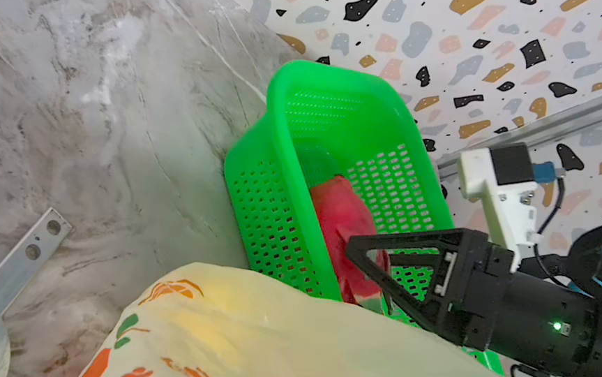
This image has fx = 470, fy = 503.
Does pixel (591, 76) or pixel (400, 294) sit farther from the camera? Pixel (591, 76)
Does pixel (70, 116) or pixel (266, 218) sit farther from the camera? Pixel (266, 218)
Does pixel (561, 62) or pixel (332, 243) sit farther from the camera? Pixel (561, 62)
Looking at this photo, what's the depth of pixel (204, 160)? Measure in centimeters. About 40.5 cm
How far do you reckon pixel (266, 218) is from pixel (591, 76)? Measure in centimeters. About 60.1 cm
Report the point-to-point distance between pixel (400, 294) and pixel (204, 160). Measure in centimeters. About 18.9 cm
